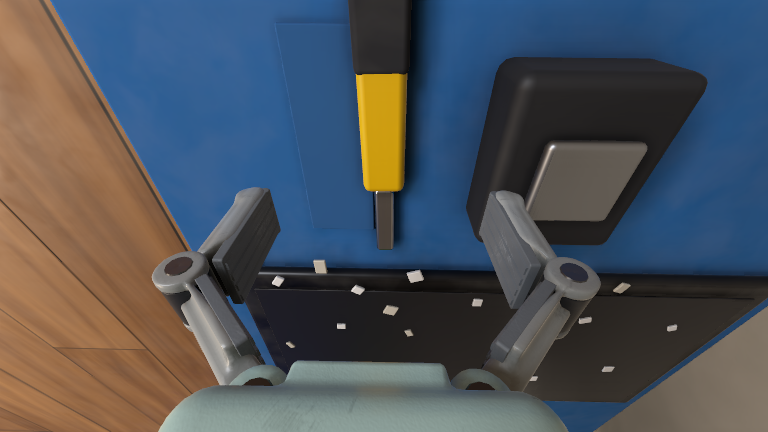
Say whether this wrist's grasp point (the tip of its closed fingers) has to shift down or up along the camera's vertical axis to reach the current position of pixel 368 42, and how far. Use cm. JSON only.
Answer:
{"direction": "up", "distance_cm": 8.3}

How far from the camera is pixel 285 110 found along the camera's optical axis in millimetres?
181

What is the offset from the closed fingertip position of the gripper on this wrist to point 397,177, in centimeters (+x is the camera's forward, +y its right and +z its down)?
(5.7, 1.1, -2.3)

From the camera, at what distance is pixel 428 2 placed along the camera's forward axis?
14.6 cm

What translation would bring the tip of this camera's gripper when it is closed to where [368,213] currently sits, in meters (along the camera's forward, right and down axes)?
(0.090, -0.010, 0.001)

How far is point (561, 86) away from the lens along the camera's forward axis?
0.442ft

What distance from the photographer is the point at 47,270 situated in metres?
0.293

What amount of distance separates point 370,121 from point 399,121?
0.017 metres

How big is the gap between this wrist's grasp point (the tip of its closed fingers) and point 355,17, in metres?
0.092

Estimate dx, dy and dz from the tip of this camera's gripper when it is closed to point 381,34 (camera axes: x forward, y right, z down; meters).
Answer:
(0.006, 0.001, -0.086)

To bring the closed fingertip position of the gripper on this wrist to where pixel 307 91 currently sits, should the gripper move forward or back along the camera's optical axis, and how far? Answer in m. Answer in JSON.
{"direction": "forward", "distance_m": 0.034}

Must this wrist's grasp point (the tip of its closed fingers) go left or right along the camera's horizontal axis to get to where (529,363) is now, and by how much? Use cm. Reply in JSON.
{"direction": "right", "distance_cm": 4.0}

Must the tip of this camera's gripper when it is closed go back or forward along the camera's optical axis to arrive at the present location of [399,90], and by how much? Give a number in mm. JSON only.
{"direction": "forward", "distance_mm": 23}

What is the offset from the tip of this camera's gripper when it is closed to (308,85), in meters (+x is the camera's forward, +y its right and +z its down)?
(0.032, -0.041, -0.072)

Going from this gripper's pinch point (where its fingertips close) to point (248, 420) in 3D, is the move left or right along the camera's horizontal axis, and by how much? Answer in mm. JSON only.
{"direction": "left", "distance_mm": 20}

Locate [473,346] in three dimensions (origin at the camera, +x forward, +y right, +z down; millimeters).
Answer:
(322, 98, 143)

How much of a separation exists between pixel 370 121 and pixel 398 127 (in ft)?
0.055

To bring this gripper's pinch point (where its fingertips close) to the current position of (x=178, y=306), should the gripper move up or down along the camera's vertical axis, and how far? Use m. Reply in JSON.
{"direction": "down", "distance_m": 0.031}

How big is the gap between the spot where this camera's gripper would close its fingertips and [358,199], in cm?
8.4

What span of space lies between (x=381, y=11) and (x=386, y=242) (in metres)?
0.153
